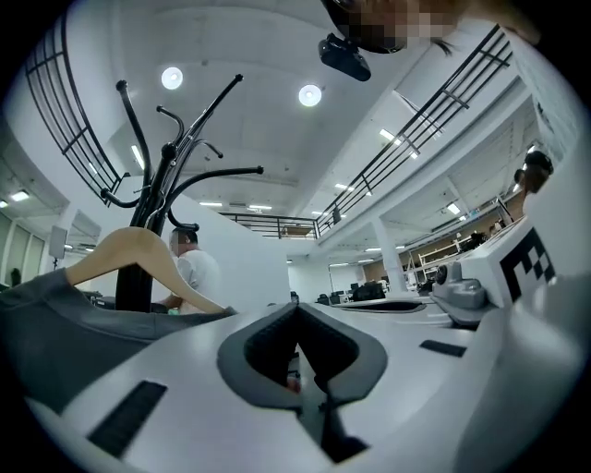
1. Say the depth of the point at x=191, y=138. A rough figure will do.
About 26 cm
